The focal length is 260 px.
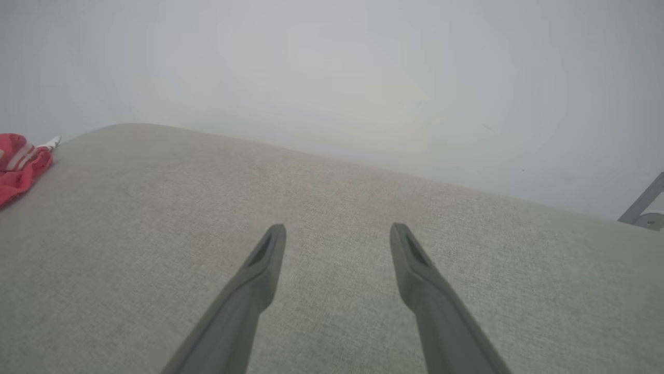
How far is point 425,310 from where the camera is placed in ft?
0.240

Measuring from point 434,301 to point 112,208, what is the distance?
13.90 inches

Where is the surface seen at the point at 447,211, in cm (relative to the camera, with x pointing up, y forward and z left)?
(-2.6, 27.0, -12.3)

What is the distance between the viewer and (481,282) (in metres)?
0.202

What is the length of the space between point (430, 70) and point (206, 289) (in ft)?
1.306

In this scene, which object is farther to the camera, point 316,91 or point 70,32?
point 70,32

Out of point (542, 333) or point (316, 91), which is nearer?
point (542, 333)

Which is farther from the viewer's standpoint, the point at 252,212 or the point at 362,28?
the point at 362,28

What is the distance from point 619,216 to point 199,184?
62.9cm

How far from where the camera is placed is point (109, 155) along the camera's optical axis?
0.398m

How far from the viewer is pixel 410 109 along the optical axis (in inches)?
16.76

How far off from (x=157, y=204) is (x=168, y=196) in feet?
0.047

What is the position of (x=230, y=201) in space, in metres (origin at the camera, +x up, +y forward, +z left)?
(-0.017, 0.281, 0.109)

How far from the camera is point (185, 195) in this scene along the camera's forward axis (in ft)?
0.966

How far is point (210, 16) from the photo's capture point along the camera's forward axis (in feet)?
1.497

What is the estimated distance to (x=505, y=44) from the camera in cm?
33.1

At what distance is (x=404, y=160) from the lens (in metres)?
0.480

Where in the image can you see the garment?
[21, 166]
